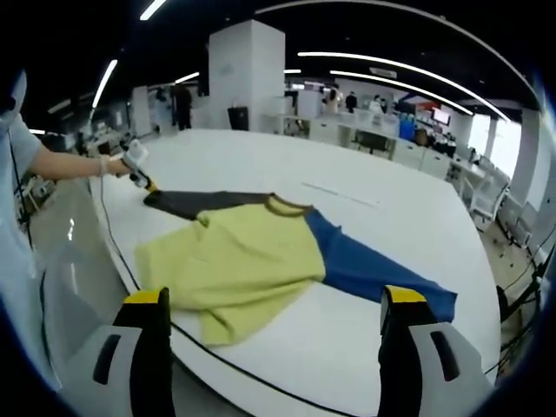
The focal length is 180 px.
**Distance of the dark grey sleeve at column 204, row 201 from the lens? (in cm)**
~50.7 centimetres.

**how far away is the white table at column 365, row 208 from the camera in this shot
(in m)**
~0.495 metres.

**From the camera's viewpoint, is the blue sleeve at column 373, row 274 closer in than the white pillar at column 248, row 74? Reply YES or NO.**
YES.

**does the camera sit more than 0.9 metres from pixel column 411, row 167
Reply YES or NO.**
YES.

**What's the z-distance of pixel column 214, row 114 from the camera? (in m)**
~3.001 metres.

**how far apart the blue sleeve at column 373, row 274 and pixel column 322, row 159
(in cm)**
~64.4 centimetres.

